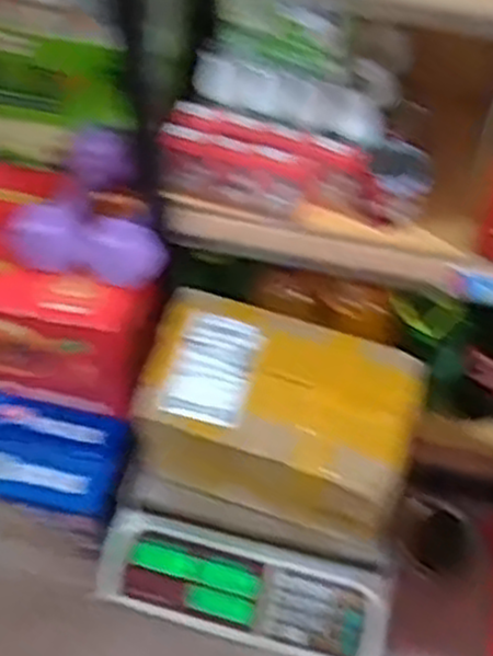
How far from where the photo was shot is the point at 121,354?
3.370 feet

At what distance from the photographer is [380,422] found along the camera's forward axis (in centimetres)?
93.4

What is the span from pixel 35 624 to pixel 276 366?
1.880 ft

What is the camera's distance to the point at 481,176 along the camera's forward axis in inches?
34.46

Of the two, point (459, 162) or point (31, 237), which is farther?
point (31, 237)

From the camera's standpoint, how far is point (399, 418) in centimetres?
93.5

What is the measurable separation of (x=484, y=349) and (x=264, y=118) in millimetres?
462

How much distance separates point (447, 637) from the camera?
4.299ft

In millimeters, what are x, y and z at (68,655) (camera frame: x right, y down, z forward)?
(-236, 435, 1257)

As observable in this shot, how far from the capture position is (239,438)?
0.938m

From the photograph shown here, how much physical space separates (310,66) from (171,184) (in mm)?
210

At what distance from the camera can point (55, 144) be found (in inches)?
43.33

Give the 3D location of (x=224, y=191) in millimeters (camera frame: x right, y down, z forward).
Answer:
(-25, -153, 941)

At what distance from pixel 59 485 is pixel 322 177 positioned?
0.533m

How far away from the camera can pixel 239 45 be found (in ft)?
2.922

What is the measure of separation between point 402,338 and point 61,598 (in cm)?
59.5

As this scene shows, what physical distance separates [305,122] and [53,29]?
327mm

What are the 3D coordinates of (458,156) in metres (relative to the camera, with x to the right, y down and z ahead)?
(0.224, -0.182, 0.869)

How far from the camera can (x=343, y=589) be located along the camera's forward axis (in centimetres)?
108.0
